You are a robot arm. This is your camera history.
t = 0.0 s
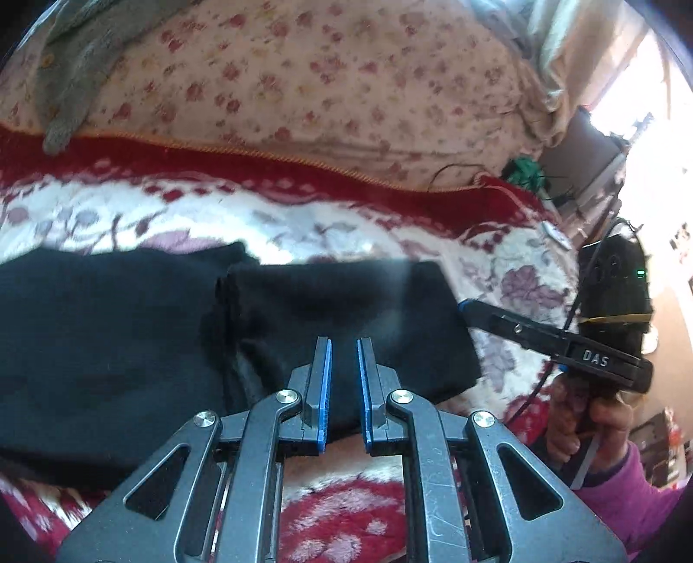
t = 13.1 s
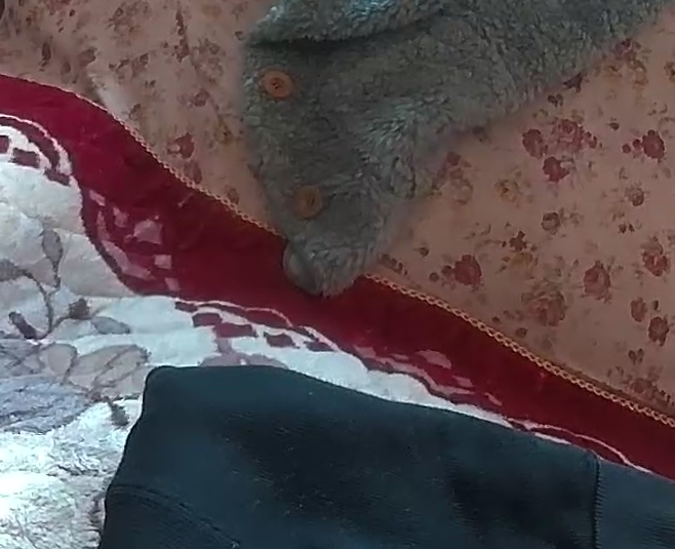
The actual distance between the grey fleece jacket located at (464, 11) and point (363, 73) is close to 4.5 inches.
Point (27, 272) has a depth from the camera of 16.5 inches.
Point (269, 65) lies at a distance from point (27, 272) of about 11.9 inches.
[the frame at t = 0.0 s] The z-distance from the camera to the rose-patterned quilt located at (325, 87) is 14.0 inches.
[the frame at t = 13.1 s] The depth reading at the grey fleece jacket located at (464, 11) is 21.4 inches.
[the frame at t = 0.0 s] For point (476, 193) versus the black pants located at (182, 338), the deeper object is point (476, 193).
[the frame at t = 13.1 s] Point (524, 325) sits 20.9 inches from the camera.
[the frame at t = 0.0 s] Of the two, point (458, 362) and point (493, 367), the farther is point (493, 367).
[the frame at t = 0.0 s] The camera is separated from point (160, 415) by 4.1 inches.
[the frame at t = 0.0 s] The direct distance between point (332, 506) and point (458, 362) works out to 6.0 inches.
